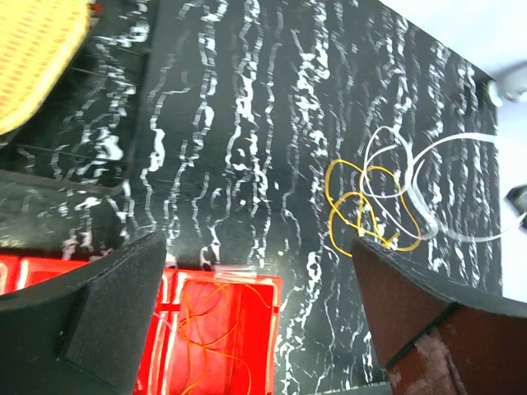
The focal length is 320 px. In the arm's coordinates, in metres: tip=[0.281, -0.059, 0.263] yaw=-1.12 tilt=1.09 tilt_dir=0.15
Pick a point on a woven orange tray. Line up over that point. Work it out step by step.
Woven orange tray: pixel (43, 32)
Going straight down, the gripper lands at: (152, 243)
Error right in the picture ≈ -0.118 m
Error up in the picture ≈ 0.189 m
Picture right, in the arm's axes = (cos(yaw), sin(yaw)) = (cos(-1.12), sin(-1.12)) = (0.436, -0.900)
Picture up, in the arm's axes = (-sin(yaw), cos(yaw)) = (0.900, 0.436)
Move = error right · picture right + error up · picture up = -0.118 · (0.436, -0.900) + 0.189 · (0.900, 0.436) = (0.119, 0.189) m
Goal = tip + move = (0.281, -0.059) + (0.119, 0.189) = (0.400, 0.130) m
Distance to move = √(0.119² + 0.189²) = 0.223 m
Lined up before the move (within 0.02 m)? 0.223 ≥ 0.02, so no
